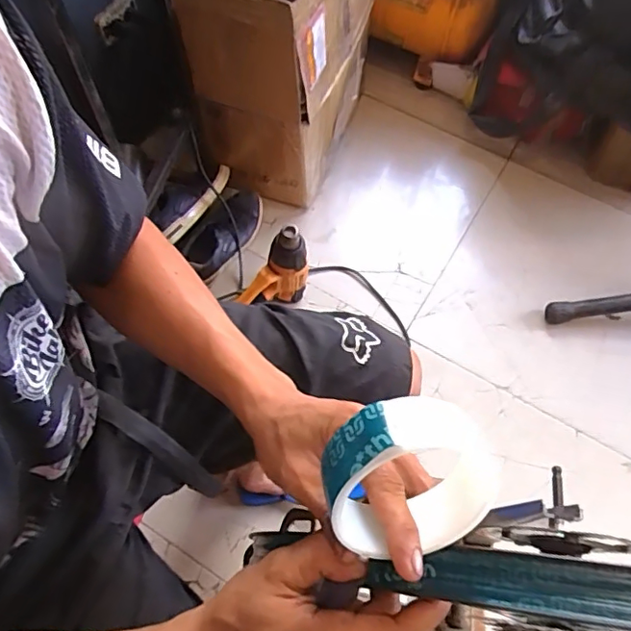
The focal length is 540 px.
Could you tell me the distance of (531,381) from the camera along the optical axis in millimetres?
1143

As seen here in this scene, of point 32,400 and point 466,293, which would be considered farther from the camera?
point 466,293

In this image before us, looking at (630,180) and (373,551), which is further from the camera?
(630,180)

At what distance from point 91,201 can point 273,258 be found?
66.8 centimetres

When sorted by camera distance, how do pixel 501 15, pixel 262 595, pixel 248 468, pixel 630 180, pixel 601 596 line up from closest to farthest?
pixel 601 596 < pixel 262 595 < pixel 248 468 < pixel 501 15 < pixel 630 180

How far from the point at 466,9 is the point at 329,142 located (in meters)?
0.421

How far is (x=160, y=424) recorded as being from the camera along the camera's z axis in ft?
1.774

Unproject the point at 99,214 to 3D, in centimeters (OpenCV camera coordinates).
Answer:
(-14.8, -6.9, 37.4)

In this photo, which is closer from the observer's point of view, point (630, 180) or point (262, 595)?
point (262, 595)

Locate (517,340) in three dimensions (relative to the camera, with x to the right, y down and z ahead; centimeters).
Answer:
(44.0, 5.5, 118.4)

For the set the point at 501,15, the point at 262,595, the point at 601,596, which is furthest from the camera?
the point at 501,15

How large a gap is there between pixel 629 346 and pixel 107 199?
117.1 cm

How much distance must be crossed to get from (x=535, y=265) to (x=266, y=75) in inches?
28.54

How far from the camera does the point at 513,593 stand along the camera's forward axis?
278mm

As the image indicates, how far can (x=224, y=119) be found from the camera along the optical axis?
115.6cm

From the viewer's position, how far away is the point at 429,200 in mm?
1408

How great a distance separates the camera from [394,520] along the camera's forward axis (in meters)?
0.291

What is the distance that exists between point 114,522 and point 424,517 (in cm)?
32.4

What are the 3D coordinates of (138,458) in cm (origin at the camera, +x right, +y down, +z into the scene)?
(-16.9, 13.6, 51.9)

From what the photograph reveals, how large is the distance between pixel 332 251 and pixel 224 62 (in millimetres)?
461

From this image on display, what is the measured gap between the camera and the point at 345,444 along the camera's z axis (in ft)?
0.889

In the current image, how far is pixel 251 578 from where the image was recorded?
0.325 metres

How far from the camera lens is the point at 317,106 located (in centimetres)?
110.2
